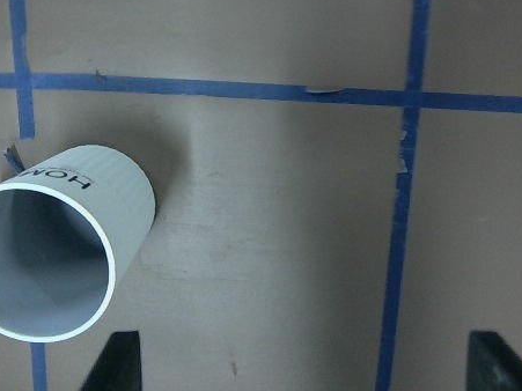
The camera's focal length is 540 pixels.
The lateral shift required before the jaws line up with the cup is 14.6 centimeters to the left.
